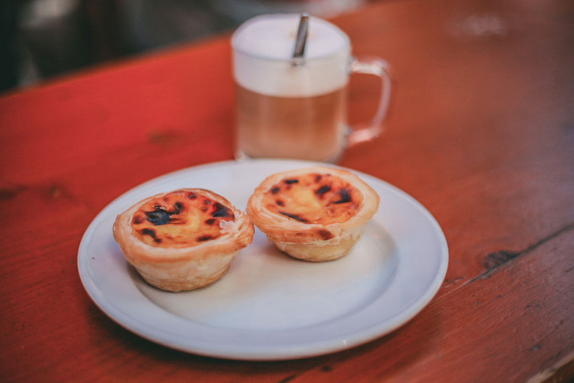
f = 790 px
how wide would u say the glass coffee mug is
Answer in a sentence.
I'd say 111 millimeters.
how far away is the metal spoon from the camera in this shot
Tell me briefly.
Close to 527 millimeters.
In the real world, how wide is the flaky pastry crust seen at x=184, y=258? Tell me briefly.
Approximately 70 millimeters.
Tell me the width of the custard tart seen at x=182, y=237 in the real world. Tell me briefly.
Best guess: 76 millimeters.
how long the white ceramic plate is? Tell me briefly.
around 202 millimeters
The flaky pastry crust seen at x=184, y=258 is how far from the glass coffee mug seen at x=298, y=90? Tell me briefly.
Close to 172 millimeters.
